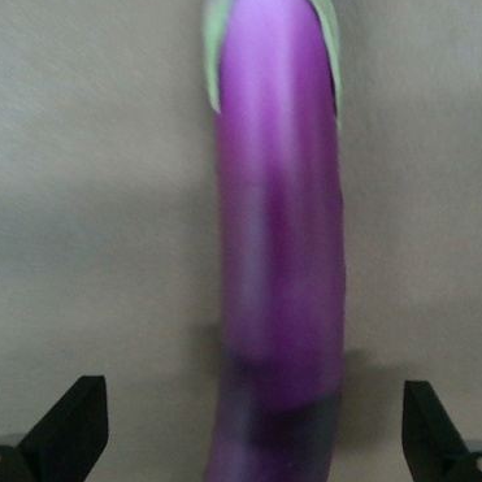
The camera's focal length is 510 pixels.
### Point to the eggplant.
(281, 278)

